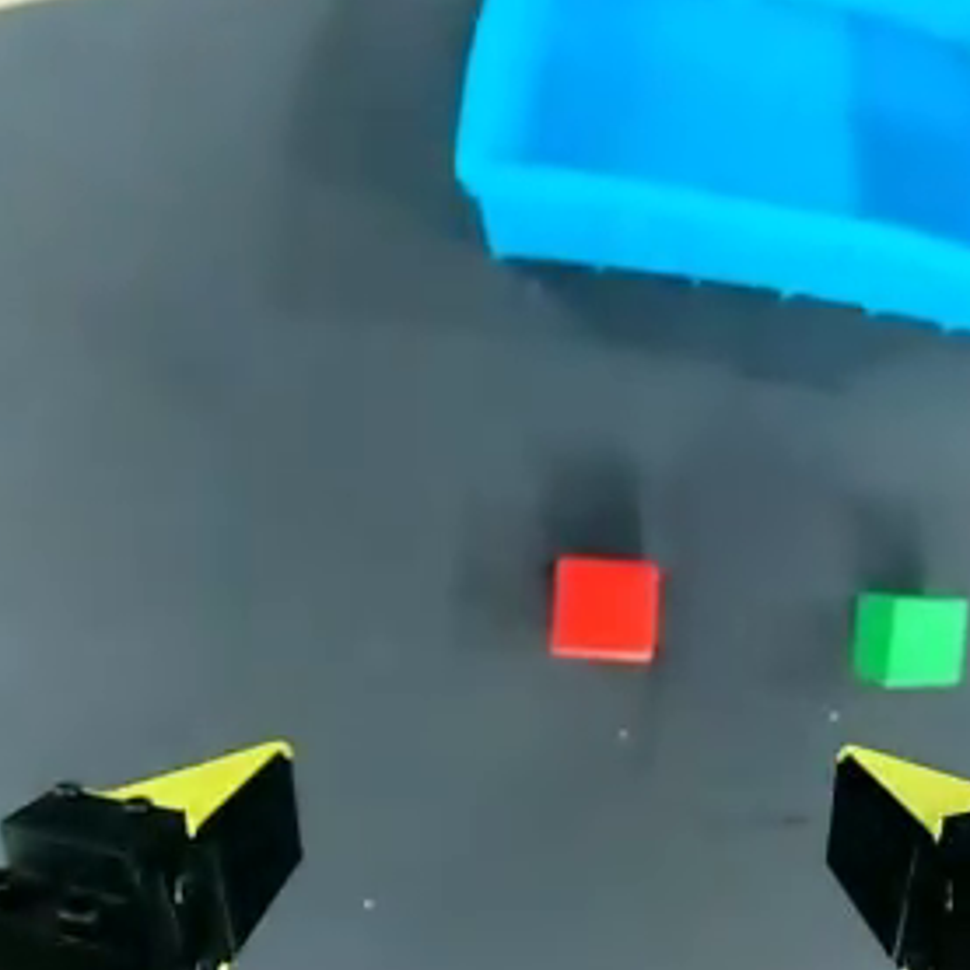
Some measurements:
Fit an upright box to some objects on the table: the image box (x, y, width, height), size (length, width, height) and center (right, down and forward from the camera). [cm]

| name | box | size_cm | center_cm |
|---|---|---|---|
| green cube | [851, 592, 119, 98] | [3.7, 3.1, 2.8] | [14.3, 5.3, 22.3] |

